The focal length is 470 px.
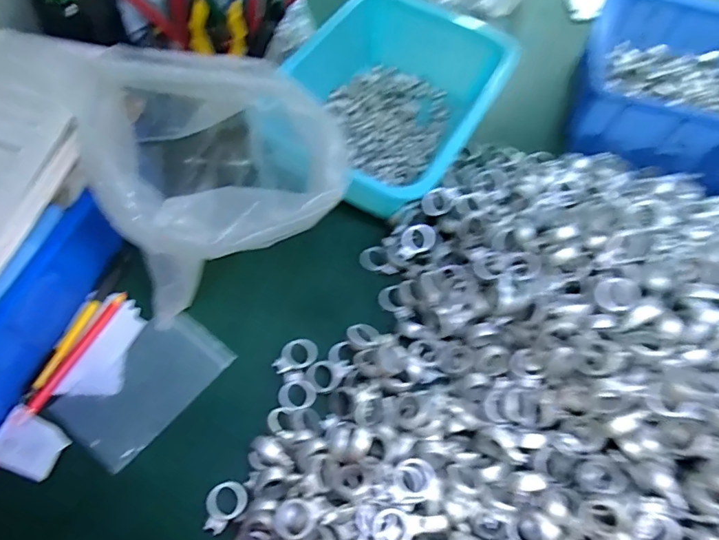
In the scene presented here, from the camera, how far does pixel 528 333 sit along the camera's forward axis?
387 mm

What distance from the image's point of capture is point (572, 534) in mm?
323

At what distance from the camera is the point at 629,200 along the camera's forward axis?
0.398 meters

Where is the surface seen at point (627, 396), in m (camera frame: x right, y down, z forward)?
(0.182, 0.088, 0.327)

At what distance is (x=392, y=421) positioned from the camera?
354 mm

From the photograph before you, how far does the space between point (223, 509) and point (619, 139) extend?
1.713 ft

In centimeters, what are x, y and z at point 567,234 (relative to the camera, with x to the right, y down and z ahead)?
(16.7, -2.7, 39.4)

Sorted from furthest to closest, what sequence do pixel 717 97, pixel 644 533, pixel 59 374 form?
pixel 717 97 → pixel 59 374 → pixel 644 533

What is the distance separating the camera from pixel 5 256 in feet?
0.971

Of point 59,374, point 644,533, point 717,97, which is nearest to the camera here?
point 644,533

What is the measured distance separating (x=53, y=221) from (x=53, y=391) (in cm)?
13.9

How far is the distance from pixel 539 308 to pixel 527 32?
18.90 inches

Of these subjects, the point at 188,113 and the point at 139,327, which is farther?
the point at 139,327

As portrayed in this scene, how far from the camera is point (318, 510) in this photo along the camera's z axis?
0.993 feet

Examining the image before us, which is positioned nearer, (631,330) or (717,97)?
(631,330)

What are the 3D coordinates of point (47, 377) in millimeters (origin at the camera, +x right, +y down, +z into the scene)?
(-254, 87, 358)

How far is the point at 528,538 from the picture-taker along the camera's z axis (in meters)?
0.327

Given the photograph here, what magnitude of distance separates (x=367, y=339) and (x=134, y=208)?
0.212 m

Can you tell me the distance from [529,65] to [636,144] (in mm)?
252

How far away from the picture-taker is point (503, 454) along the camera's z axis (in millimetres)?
344

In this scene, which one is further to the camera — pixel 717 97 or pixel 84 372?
pixel 717 97

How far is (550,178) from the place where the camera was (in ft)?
1.492

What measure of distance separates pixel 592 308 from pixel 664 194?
14.0cm
